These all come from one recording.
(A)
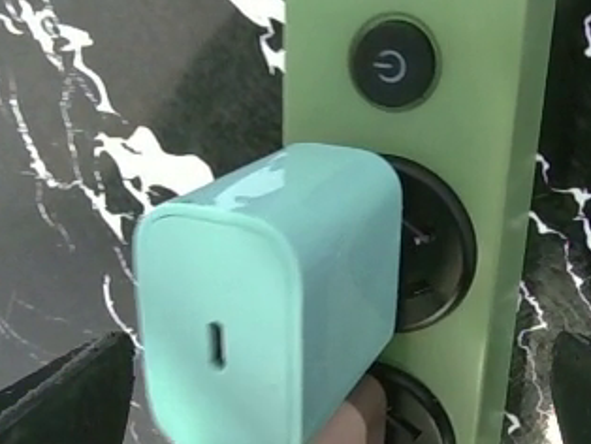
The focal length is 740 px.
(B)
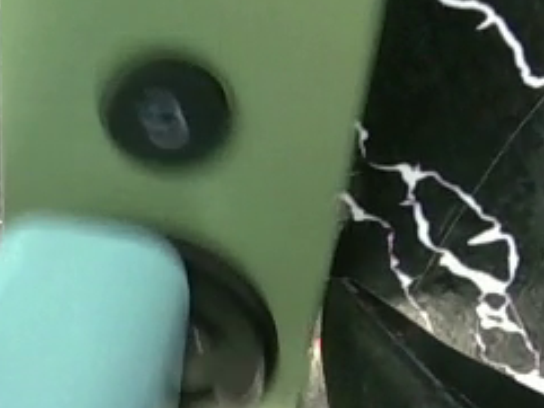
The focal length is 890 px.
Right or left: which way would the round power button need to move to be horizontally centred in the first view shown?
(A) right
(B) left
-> B
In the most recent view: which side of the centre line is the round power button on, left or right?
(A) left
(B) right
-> A
